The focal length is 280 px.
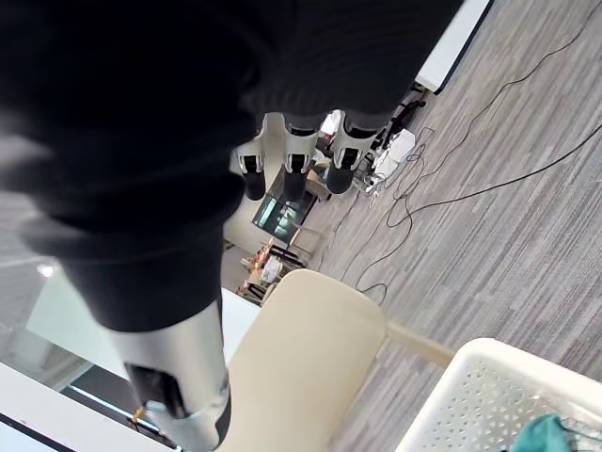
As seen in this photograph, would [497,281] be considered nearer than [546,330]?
No

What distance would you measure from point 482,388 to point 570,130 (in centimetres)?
119.5

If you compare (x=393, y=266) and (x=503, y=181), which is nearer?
(x=503, y=181)

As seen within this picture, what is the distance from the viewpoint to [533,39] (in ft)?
4.88

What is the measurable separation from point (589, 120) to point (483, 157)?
20.99 inches

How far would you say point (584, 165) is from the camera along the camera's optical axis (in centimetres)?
87.0

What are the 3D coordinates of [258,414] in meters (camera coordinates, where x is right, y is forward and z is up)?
(-0.052, 0.427, -0.266)

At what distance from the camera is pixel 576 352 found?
2.192 ft

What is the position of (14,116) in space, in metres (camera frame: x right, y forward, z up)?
(-0.038, 0.038, 0.016)

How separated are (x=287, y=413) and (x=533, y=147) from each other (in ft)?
4.46

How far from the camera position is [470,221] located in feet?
4.29

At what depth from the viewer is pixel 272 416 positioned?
42.0 cm

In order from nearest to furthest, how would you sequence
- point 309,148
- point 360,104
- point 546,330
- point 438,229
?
point 360,104 → point 309,148 → point 546,330 → point 438,229

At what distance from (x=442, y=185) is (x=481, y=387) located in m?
1.71

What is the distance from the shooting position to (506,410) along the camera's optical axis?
0.860ft

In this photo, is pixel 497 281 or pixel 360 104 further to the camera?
pixel 497 281

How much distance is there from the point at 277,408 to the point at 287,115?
43.0 centimetres

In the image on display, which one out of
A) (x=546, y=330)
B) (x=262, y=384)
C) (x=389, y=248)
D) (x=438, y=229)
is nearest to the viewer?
(x=262, y=384)

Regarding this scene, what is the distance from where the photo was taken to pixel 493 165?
134.3 cm

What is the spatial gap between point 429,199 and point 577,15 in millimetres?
1051

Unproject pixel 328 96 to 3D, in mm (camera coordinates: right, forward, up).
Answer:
(8, 65, 32)

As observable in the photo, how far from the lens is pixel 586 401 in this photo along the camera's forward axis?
0.615 feet

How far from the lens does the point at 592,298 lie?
690 millimetres
